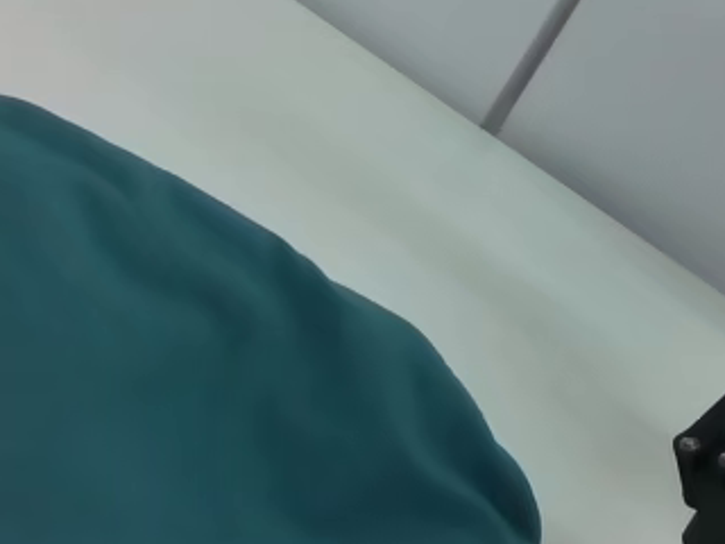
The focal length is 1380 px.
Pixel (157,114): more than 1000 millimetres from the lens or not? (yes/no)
no
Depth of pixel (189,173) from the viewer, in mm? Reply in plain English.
Seen from the camera, pixel (189,173) lies at a depth of 574 millimetres.
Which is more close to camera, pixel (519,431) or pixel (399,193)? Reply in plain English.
Between pixel (399,193) and pixel (519,431), the nearer to the camera turns out to be pixel (519,431).
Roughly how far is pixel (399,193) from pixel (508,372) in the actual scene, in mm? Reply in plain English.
Pixel (399,193) and pixel (508,372) are 138 millimetres apart.
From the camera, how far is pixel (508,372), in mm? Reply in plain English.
The distance from the camera to pixel (508,372) comes out to 570 millimetres.
